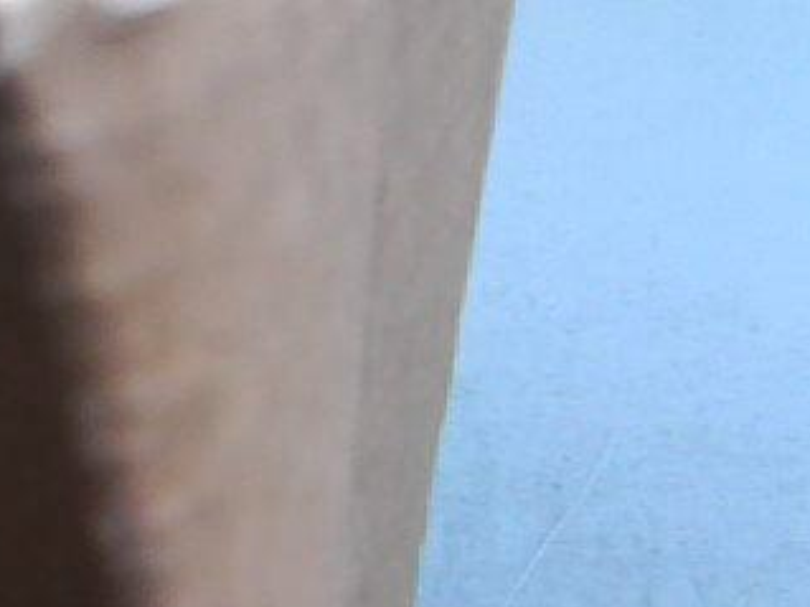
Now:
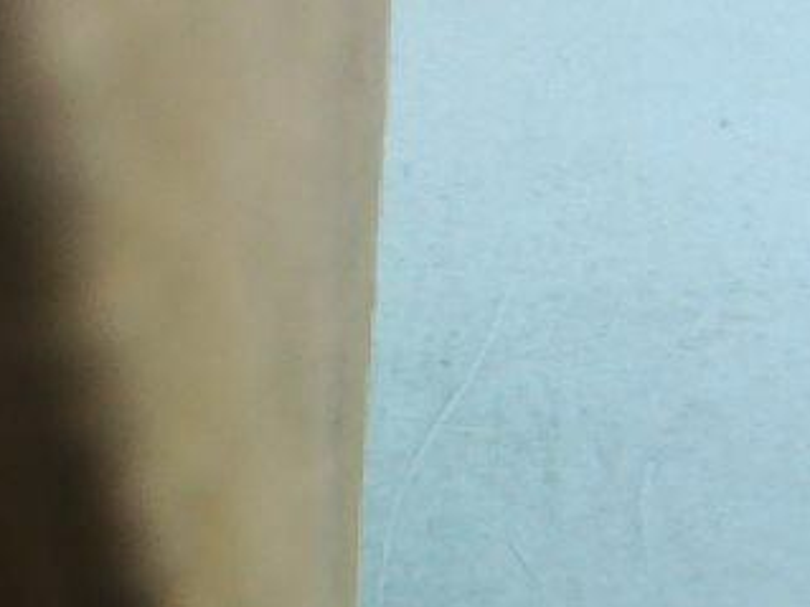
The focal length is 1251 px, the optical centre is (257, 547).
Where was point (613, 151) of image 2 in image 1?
[729, 299]
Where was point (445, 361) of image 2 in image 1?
[558, 485]
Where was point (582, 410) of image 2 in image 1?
[682, 541]
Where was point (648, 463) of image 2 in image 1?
[741, 597]
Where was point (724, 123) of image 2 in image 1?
out of view
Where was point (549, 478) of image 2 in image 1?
[647, 602]
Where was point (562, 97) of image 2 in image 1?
[685, 244]
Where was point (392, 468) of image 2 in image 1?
[502, 579]
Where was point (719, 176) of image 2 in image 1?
out of view
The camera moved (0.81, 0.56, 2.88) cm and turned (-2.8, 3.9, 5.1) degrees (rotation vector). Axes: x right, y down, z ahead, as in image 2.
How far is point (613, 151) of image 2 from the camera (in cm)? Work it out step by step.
Same point in image 1: (729, 299)
Lens distortion: small
Without the rotation = (729, 299) rotated by (2.8, -3.9, -5.1) degrees = (613, 204)
Parallax in y = 204 - 151 = 53 px
Pixels from centre = 204 - 547 = -343 px
Depth = (focal length × move down - pixels from centre × move ahead) / parallax = (1251 × 0.56 - (-343) × 2.88) / 53 = (700.56 - (-987.84)) / 53 = 1688.4 / 53 = 31.9 cm
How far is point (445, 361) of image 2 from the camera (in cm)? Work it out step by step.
Same point in image 1: (558, 485)
Lens distortion: small
Without the rotation = (558, 485) rotated by (2.8, -3.9, -5.1) degrees = (461, 402)
Parallax in y = 402 - 361 = 41 px
Pixels from centre = 402 - 547 = -145 px
Depth = (focal length × move down - pixels from centre × move ahead) / parallax = (1251 × 0.56 - (-145) × 2.88) / 41 = (700.56 - (-417.6)) / 41 = 1118.16 / 41 = 27.3 cm
